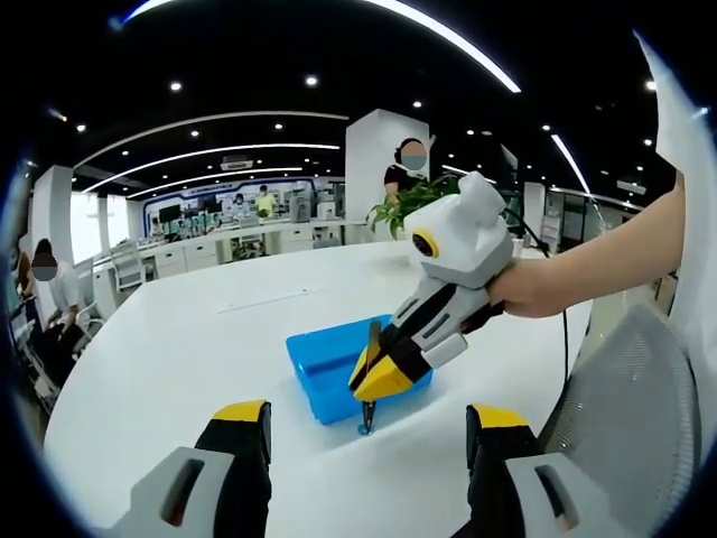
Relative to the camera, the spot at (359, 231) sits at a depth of 329.3 cm.
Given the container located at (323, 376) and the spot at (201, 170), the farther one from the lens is the spot at (201, 170).
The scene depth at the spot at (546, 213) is 402.0 cm.
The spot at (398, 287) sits 63.9 cm from the camera.
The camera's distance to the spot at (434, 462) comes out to 17.9 cm.
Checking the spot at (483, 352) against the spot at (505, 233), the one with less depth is the spot at (505, 233).
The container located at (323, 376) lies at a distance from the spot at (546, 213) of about 569.0 cm.
